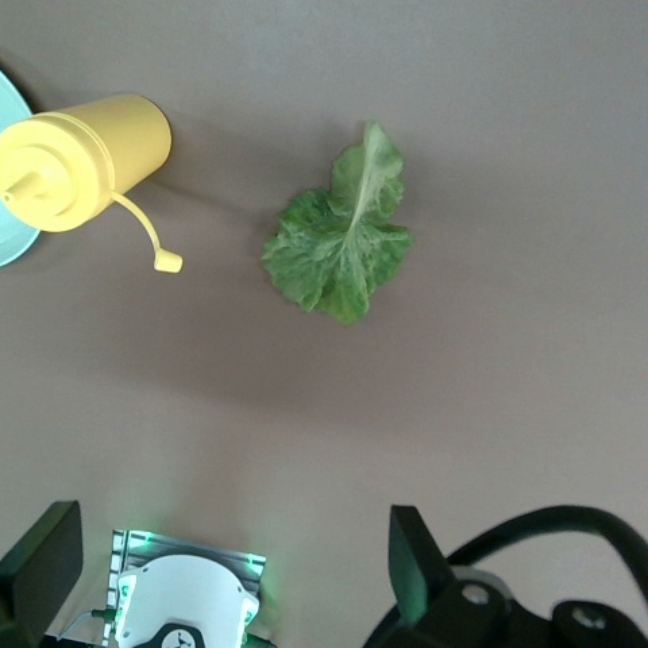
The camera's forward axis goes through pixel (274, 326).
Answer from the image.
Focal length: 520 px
Using the camera's axis convention (x right, y down, z forward), give the vector in millimeters that goes from the gripper's fingertips to the lettuce leaf. -> (63, -126, 282)
from the fingertips to the yellow squeeze bottle, what's the x, y, z offset in millimeters? axes are x right, y down, z forward. -> (-98, -148, 115)
